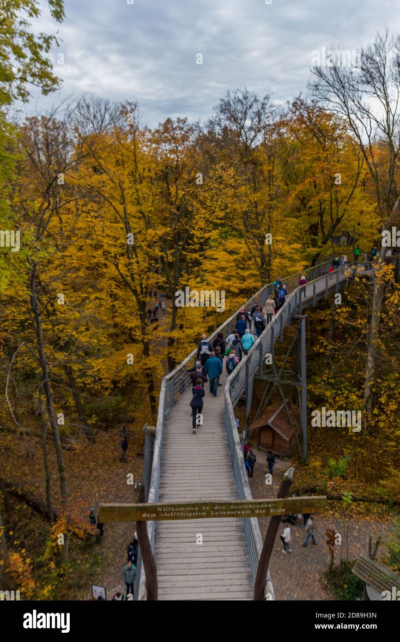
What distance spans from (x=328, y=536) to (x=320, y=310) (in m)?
13.2

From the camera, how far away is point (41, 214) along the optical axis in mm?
11156

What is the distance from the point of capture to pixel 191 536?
6539mm

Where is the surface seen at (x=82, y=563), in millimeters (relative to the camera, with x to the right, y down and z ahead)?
(-3945, 8147, 11773)

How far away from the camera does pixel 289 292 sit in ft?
63.7

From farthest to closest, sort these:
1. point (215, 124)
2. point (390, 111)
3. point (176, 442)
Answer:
point (215, 124), point (390, 111), point (176, 442)

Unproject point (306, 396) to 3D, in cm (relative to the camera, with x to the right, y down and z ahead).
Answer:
(480, 340, 1588)

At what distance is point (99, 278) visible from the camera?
19.3m

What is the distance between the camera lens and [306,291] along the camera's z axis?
1836cm

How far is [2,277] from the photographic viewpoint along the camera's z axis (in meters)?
7.62

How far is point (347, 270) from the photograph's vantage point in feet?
54.5

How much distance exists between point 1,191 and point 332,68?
13831mm

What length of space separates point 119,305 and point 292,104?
14.0 metres

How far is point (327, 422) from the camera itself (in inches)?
704

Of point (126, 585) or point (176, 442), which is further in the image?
point (126, 585)

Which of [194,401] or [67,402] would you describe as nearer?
[194,401]

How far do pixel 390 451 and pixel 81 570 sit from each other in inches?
505

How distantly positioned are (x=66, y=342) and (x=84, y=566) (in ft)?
32.3

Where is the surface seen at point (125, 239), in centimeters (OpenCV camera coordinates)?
(-360, -391, 1692)

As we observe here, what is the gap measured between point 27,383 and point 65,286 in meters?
5.08

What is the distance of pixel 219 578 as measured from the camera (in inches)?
231
